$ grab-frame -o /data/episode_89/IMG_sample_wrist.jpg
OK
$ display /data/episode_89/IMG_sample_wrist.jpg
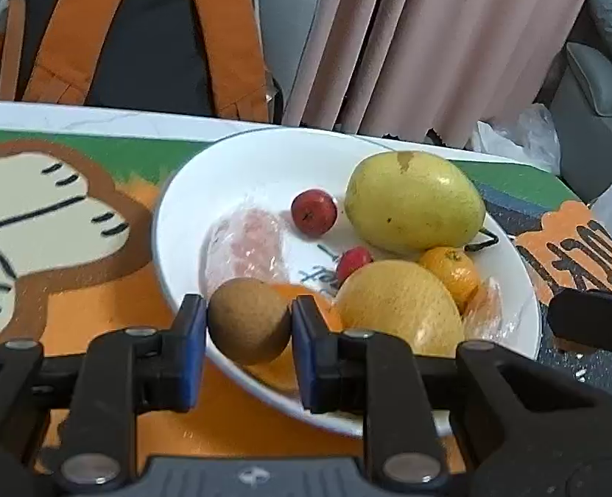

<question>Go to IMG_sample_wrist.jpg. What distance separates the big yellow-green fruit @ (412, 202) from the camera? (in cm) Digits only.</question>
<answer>28.4</answer>
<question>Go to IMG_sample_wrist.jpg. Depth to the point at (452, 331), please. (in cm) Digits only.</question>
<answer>21.5</answer>
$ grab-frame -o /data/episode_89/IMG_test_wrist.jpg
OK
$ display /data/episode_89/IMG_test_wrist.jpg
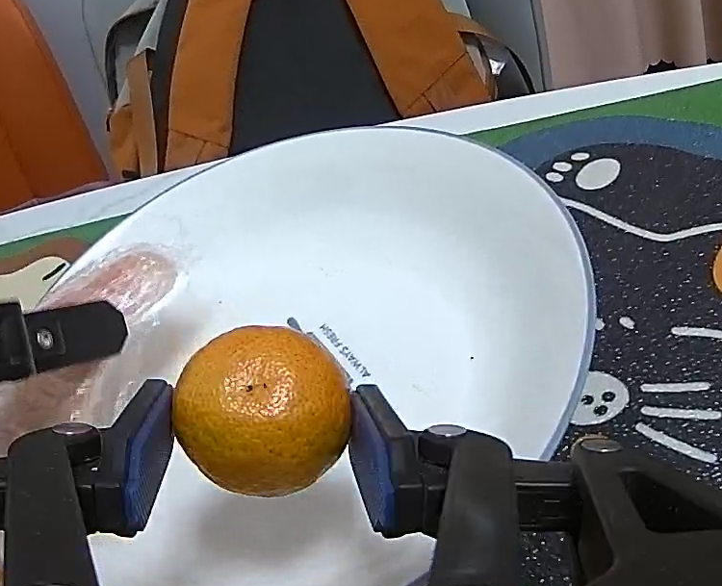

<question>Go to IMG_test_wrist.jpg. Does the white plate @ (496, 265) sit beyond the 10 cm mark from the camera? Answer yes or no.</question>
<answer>Yes</answer>
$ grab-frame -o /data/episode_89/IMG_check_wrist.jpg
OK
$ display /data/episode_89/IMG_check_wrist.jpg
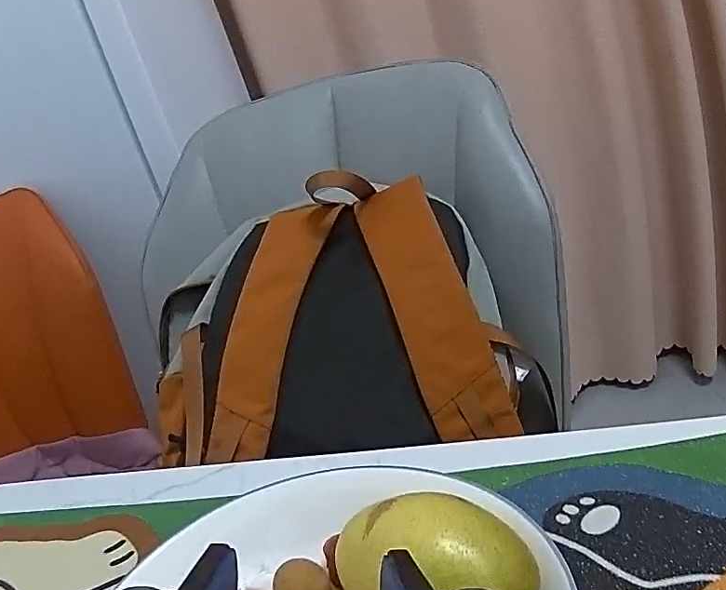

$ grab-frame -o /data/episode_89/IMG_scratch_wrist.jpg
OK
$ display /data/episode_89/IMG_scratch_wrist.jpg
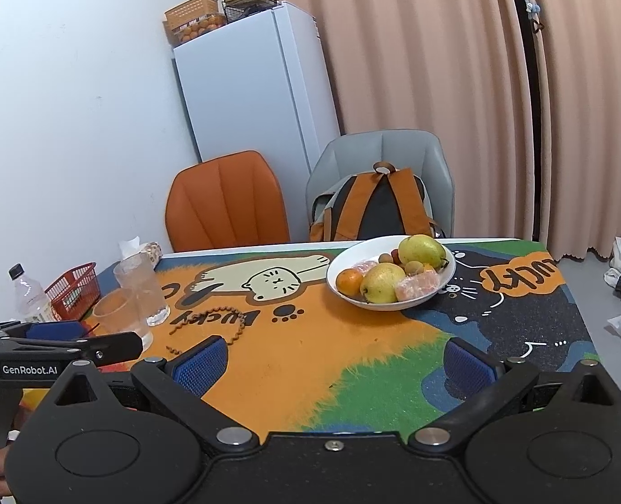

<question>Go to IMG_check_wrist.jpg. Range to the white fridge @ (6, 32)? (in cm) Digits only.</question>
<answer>88.1</answer>
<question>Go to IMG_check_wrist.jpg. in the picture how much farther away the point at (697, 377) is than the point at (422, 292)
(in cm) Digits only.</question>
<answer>88.2</answer>
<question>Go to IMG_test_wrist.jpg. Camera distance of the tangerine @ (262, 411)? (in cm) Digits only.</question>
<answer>12.7</answer>
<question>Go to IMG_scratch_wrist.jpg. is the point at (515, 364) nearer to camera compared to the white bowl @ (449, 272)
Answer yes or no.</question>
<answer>Yes</answer>
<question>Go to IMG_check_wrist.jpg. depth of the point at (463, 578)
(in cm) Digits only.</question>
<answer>21.7</answer>
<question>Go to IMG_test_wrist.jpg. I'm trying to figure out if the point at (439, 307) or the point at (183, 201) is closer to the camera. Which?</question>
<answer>point at (439, 307)</answer>
